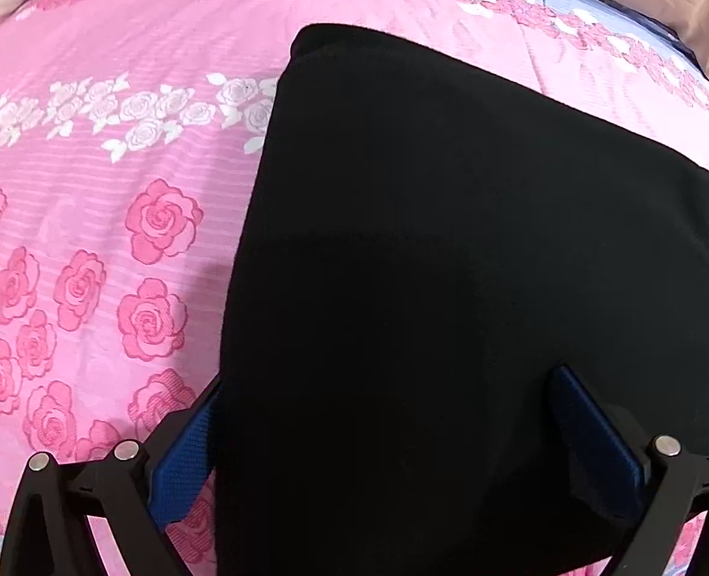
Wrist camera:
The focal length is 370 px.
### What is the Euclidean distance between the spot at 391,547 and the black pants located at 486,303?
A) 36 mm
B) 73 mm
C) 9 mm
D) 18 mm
B

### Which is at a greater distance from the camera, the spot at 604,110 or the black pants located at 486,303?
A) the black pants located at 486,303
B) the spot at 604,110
B

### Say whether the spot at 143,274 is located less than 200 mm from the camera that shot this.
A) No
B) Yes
B

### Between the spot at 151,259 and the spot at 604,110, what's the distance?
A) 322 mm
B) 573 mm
A

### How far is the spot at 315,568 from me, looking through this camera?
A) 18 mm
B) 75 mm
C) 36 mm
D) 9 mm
B

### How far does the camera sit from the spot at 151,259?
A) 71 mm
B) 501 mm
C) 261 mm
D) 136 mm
D

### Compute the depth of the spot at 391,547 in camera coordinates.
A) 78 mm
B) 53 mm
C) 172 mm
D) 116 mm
A

